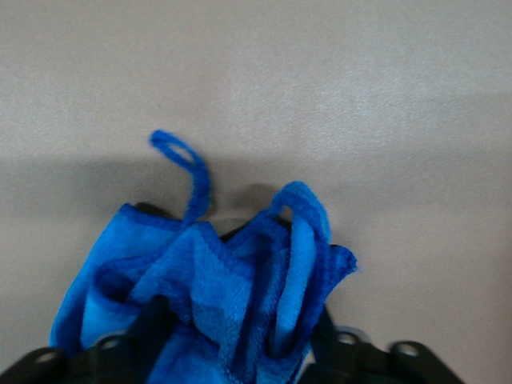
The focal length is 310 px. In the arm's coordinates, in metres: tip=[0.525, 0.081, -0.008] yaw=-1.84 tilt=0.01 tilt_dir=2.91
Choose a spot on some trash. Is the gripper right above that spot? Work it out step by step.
Trash: at (217, 300)
Where the gripper would land: (237, 305)
Error right in the picture ≈ -0.006 m
Error up in the picture ≈ 0.022 m
Picture right, in the arm's axes = (cos(yaw), sin(yaw)) = (cos(-1.84), sin(-1.84)) = (-0.266, -0.964)
Picture up, in the arm's axes = (-sin(yaw), cos(yaw)) = (0.964, -0.266)
Move = error right * picture right + error up * picture up = -0.006 * (-0.266, -0.964) + 0.022 * (0.964, -0.266) = (0.023, 0.000) m
Target = tip + move = (0.525, 0.081) + (0.023, 0.000) = (0.548, 0.081) m
Distance to move = sqrt(0.023^2 + 0.000^2) = 0.023 m
Lined up (within 0.02 m)? 0.023 >= 0.02, so no
